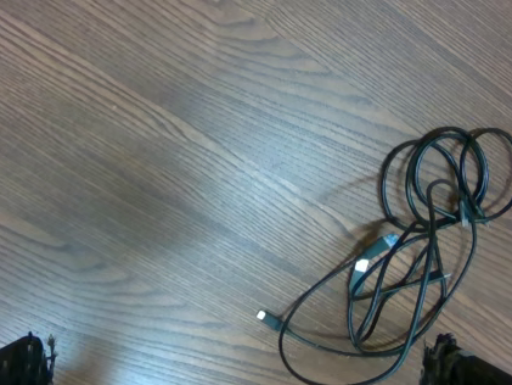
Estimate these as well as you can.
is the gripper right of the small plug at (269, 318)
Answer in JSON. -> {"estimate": false}
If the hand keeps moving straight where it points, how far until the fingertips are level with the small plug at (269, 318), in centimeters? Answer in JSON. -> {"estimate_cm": 26.7}
